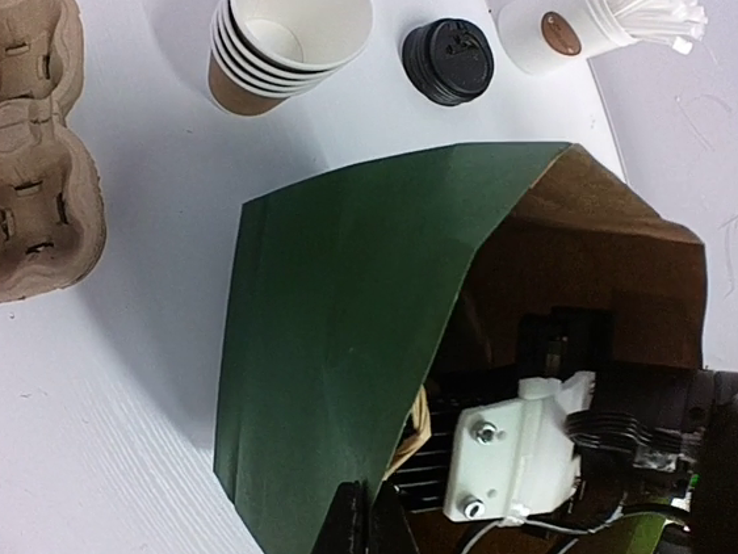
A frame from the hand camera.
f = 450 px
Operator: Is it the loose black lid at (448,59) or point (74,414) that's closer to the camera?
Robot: Point (74,414).
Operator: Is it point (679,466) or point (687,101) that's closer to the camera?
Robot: Point (679,466).
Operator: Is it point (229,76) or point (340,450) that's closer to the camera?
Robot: Point (340,450).
